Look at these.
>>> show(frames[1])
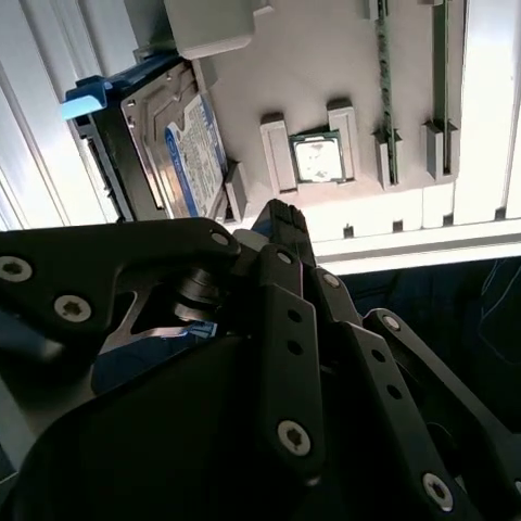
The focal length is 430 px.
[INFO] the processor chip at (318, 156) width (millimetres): 33
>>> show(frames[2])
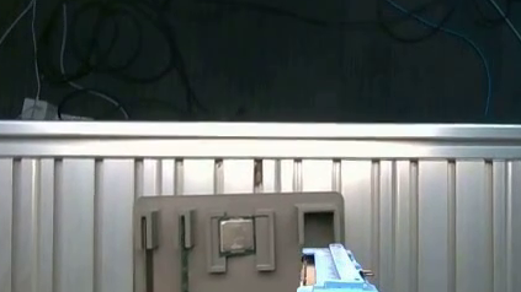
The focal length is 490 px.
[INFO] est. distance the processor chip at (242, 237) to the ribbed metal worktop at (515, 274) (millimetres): 286
